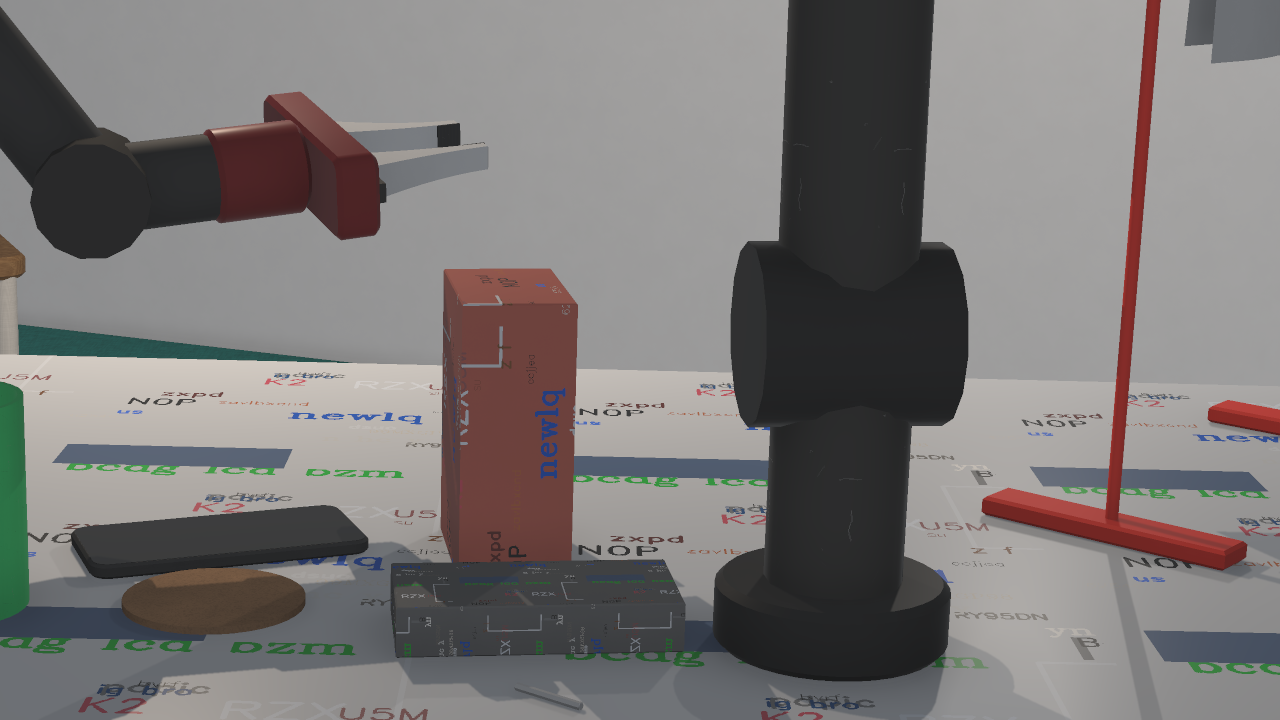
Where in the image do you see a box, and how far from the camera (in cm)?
(535, 608), 114.2 cm

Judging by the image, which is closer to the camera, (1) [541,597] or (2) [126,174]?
(1) [541,597]

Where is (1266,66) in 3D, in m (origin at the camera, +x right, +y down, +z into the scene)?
(1.030, -0.483, 3.763)

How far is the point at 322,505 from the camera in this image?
135.8cm

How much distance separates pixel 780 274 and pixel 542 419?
0.20m

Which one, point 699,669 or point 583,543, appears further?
point 583,543

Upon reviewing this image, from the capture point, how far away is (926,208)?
13.123 ft

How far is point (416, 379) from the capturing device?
1.71 meters

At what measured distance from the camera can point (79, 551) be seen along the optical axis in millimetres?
1271

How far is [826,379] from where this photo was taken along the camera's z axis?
1.10 meters

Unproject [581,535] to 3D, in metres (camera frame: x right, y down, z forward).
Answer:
(-0.034, 0.103, 1.344)

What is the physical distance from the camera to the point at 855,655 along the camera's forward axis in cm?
111.9

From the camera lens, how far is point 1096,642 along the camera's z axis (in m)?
1.19

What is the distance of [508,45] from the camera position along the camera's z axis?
419.4cm

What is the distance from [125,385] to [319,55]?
2.74m

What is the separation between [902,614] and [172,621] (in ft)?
1.21

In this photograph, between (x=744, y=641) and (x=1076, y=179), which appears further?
(x=1076, y=179)

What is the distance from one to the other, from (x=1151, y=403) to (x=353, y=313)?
2868mm
